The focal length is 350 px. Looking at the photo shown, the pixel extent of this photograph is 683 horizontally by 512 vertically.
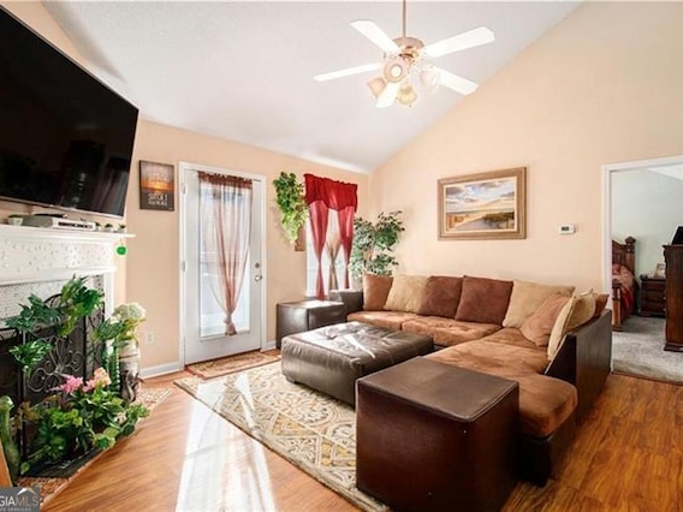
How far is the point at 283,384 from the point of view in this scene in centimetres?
314

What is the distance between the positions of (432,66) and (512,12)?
1.97m

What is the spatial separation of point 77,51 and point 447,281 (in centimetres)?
395

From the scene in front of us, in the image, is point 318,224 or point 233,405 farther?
point 318,224

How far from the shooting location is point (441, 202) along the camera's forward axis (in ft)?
15.3

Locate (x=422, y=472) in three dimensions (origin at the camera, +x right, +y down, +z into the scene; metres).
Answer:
(0.35, 0.92, 1.50)

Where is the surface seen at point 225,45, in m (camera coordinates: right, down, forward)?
(-0.91, -1.66, 2.81)

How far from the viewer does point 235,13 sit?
2.58m

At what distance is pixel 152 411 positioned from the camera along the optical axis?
2.68 m

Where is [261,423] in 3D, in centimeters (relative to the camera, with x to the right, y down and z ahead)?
(-55, 115, 245)

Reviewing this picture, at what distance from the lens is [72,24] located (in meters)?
2.42

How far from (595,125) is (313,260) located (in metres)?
3.51

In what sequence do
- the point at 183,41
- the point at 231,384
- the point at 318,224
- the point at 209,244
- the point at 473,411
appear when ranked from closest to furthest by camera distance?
the point at 473,411 < the point at 183,41 < the point at 231,384 < the point at 209,244 < the point at 318,224

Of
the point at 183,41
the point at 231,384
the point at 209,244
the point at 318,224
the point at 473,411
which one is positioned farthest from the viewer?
the point at 318,224

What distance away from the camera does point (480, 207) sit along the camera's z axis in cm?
431

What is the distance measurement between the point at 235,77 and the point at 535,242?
351cm

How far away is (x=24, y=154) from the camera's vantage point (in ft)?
6.47

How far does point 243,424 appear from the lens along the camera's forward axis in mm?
2433

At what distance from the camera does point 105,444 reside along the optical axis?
82.2 inches

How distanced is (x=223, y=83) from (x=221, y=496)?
10.3 feet

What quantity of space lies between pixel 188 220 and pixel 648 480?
4009mm

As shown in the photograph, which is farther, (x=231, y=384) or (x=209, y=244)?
(x=209, y=244)

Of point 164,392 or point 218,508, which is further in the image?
point 164,392
